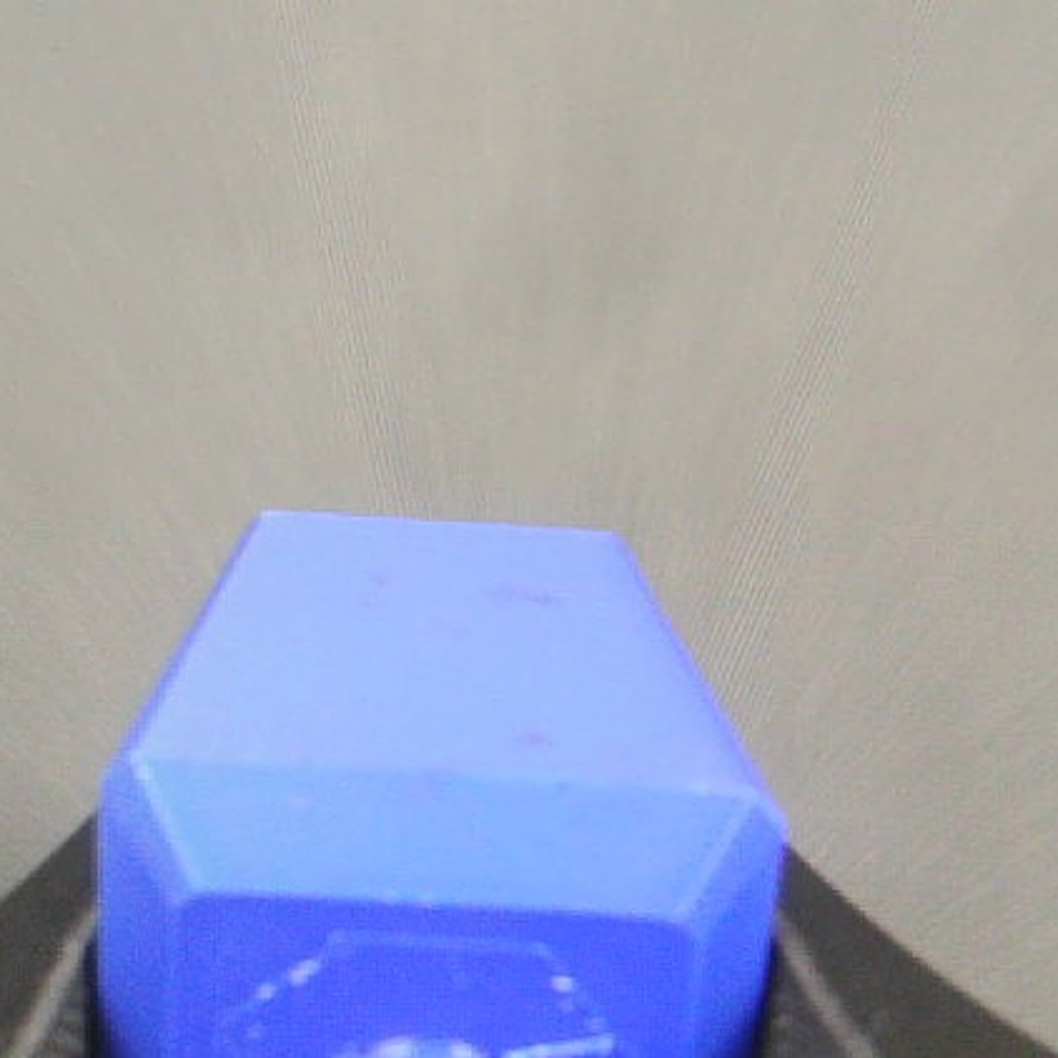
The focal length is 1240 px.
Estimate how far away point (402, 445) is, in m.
0.296
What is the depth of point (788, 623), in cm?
28.4
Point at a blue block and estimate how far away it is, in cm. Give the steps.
Pixel: (434, 801)
Edges: (99, 858), (780, 858)
Size in the image = 780 - 99 = 681 px
Real size ≈ 4.8 cm
Depth = focal length × real size / size in the image = 1240 × 4.8 / 681 = 8.7 cm
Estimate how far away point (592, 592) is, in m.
0.125
